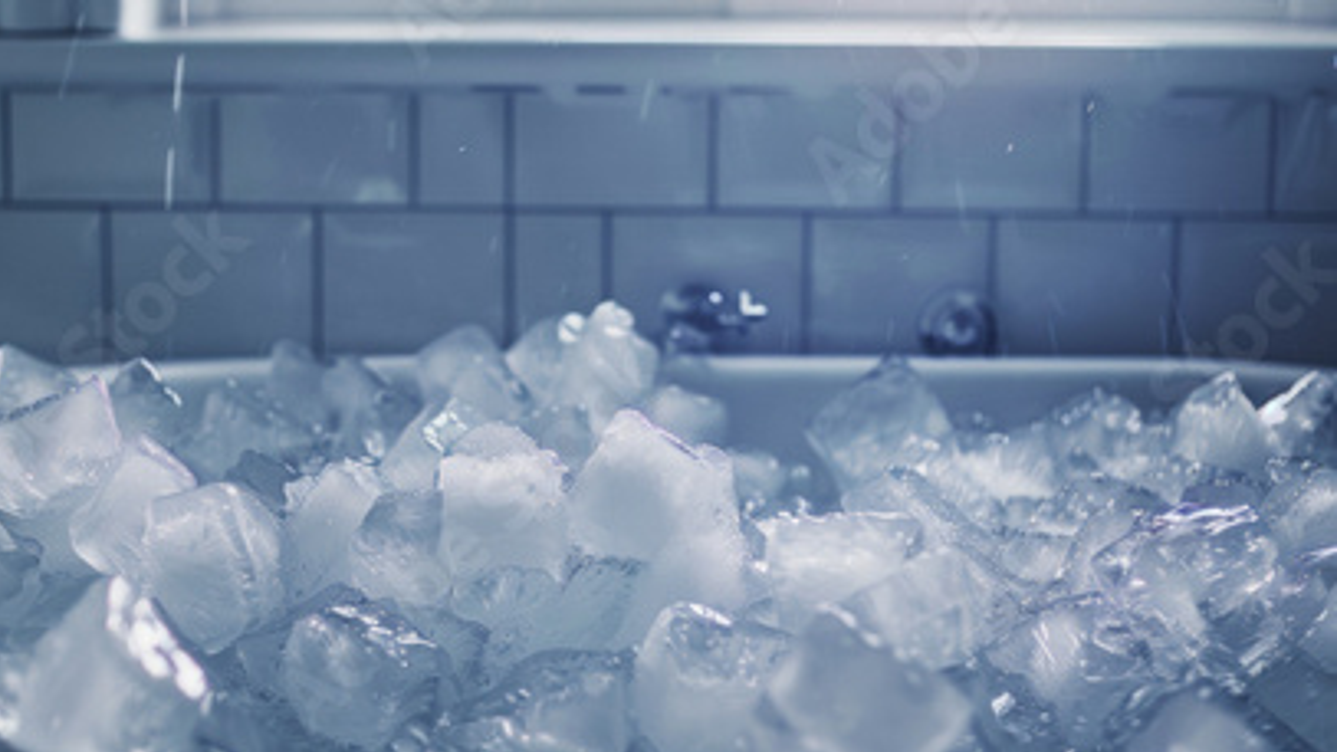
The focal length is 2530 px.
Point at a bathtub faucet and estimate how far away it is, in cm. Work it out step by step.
Position in the image: (707, 320)
Edges: (665, 323), (767, 313)
Span in the image = √((767 − 665)² + (323 − 313)²) = 102 px
Actual span ≈ 7.5 cm
Depth = focal length × actual span / span in the image = 2530 × 7.5 / 102 = 186.0 cm
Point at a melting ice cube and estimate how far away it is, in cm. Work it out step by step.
Position in the image: (849, 720)
Edges: (750, 737), (970, 707)
Span in the image = √((970 − 750)² + (737 − 707)²) = 222 px
Actual span ≈ 9.6 cm
Depth = focal length × actual span / span in the image = 2530 × 9.6 / 222 = 109.4 cm
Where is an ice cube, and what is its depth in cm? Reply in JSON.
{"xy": [100, 684], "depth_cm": 111.1}
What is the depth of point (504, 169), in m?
1.906
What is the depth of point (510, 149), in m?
1.904
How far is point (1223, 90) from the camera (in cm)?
185.3
